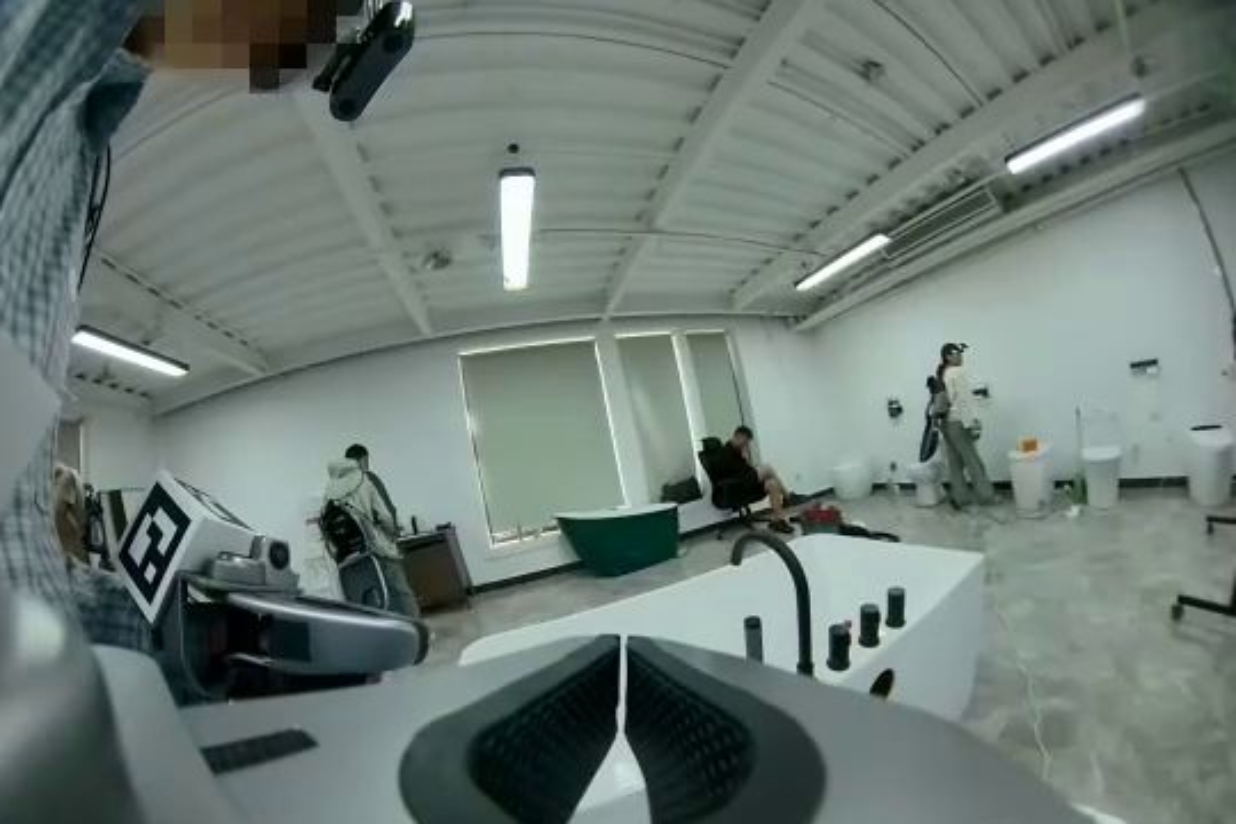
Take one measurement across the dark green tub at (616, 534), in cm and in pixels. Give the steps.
Actual size ~ 107.2 cm
Opposite edges: (571, 545), (678, 536)
Apparent size = sqrt((678 - 571)**2 + (545 - 536)**2) = 107 px
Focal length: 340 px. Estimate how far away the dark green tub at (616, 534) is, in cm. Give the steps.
Depth = focal length * actual size / apparent size = 340 * 107.2 / 107 = 340.6 cm
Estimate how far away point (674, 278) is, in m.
3.568
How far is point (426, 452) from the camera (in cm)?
333.6
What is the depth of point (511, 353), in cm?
370.4
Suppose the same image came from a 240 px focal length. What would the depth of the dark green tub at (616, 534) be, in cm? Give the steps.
Depth = focal length * actual size / apparent size = 240 * 107.2 / 107 = 240.4 cm
